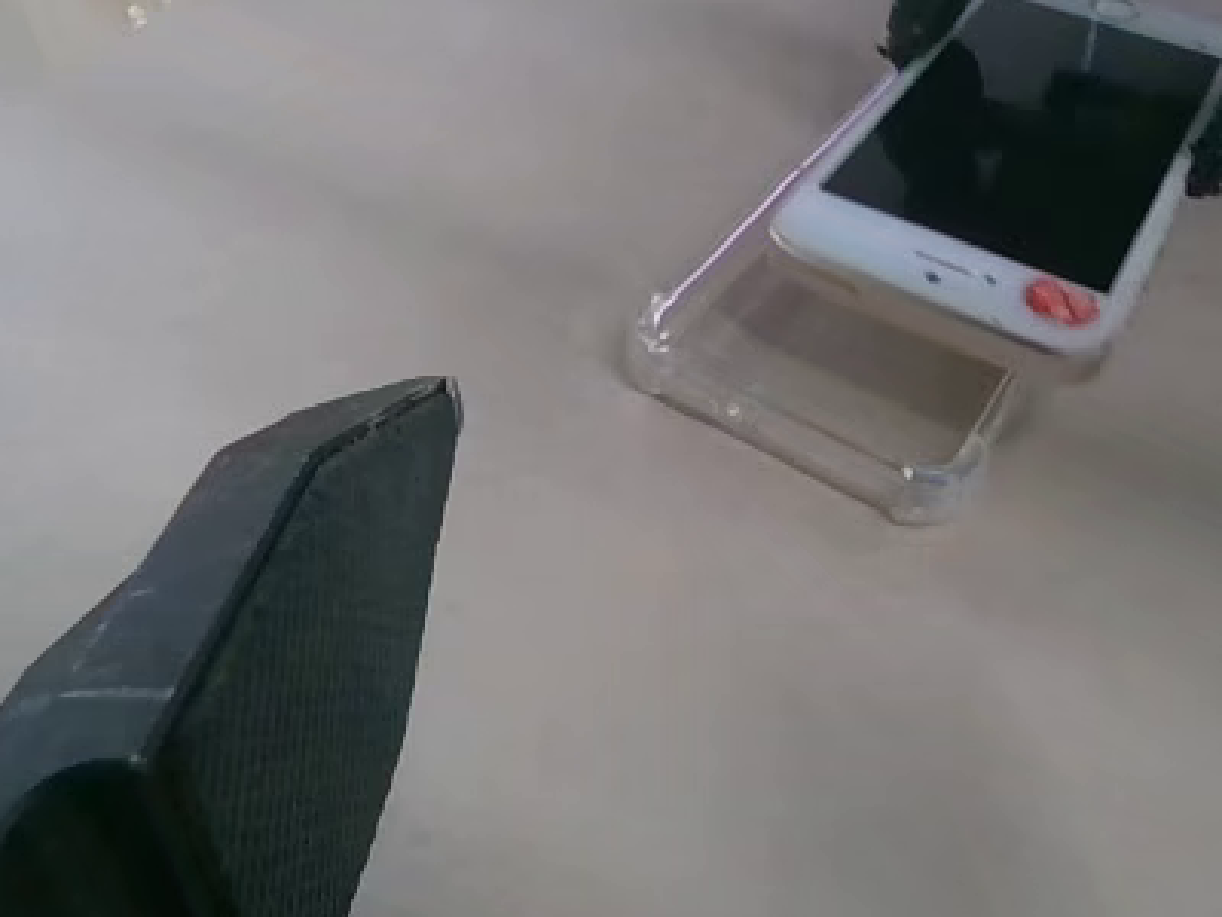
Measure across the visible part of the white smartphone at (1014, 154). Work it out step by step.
True span ≈ 5.7 cm
Edge pixels: (877, 99), (1171, 218)
Span in pixels = √((1171 − 877)² + (218 − 99)²) = 317 px
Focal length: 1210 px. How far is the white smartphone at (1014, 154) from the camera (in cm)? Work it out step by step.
Distance from the camera = focal length × true span / span in pixels = 1210 × 5.7 / 317 = 21.8 cm
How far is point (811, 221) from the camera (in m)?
0.194
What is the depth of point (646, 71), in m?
0.240
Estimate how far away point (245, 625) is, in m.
0.063
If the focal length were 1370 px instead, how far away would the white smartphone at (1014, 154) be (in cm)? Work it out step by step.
Distance from the camera = focal length × true span / span in pixels = 1370 × 5.7 / 317 = 24.6 cm
